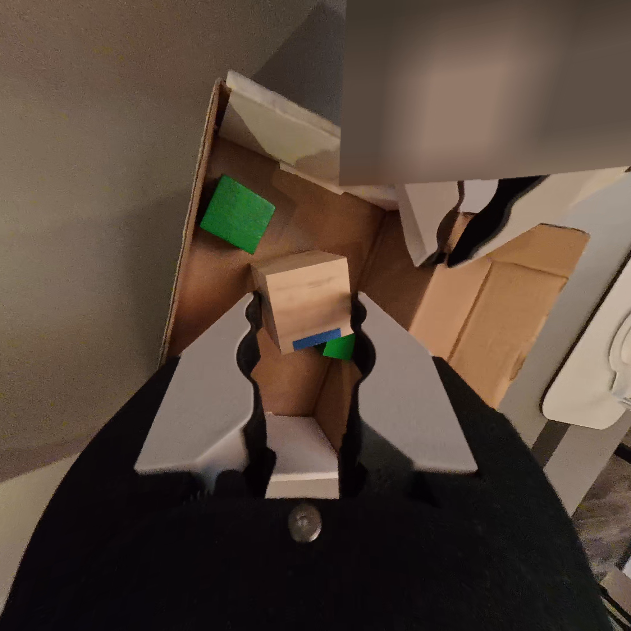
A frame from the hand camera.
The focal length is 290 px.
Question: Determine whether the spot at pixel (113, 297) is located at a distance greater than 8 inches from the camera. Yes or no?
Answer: no

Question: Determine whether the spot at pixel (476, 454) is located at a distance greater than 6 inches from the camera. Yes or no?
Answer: no

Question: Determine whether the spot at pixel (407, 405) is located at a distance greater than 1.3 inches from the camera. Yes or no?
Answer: yes

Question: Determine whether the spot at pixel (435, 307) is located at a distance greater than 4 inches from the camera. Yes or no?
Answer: yes

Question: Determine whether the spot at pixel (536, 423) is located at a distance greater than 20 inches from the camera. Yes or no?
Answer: no

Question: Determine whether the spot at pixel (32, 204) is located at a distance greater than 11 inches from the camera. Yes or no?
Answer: no

